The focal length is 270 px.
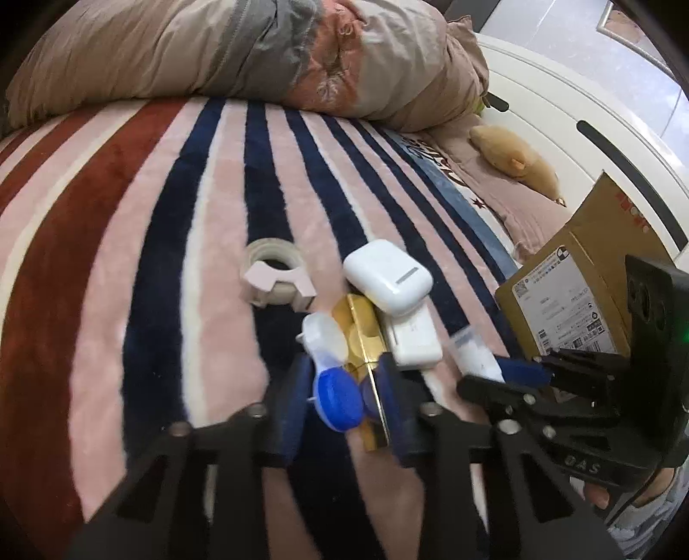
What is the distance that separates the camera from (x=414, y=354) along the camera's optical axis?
15.0 centimetres

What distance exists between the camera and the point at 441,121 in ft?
1.714

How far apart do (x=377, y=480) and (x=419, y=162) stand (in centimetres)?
49.7

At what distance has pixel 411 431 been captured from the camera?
0.238ft

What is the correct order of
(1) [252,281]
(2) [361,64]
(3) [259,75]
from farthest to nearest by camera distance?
(2) [361,64] → (3) [259,75] → (1) [252,281]

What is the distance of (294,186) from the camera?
0.740 ft

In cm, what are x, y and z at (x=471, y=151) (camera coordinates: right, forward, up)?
(29.6, 49.8, 32.3)

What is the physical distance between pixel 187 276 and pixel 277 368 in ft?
0.237

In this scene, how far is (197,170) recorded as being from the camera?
0.191 meters

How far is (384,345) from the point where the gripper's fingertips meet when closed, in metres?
0.027

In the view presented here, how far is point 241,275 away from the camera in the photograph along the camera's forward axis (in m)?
0.140

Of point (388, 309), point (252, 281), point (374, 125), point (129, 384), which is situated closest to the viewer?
point (129, 384)

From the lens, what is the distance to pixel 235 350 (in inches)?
4.66

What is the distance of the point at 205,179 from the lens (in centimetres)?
18.7

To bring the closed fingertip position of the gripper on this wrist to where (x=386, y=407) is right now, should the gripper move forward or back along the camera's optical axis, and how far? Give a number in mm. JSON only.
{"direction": "back", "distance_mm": 36}

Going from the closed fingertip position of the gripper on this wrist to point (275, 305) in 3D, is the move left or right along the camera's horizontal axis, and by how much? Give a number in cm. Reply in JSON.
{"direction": "left", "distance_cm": 3.8}

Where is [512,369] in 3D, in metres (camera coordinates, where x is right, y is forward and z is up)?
(0.116, 0.150, -0.054)

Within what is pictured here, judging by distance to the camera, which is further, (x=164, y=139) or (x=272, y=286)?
(x=164, y=139)

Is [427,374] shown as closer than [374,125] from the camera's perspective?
Yes

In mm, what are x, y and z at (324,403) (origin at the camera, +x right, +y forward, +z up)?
(-8, 104, -47)

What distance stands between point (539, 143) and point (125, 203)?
106.5 centimetres

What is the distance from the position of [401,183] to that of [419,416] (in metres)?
0.323

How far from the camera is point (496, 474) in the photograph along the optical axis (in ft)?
0.173

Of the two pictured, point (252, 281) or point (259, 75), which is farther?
point (259, 75)

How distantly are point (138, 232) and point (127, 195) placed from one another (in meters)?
0.051

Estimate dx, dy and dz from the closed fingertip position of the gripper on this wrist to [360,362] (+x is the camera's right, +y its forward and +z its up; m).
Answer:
(0.009, 0.002, -0.002)

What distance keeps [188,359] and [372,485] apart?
10.7 cm
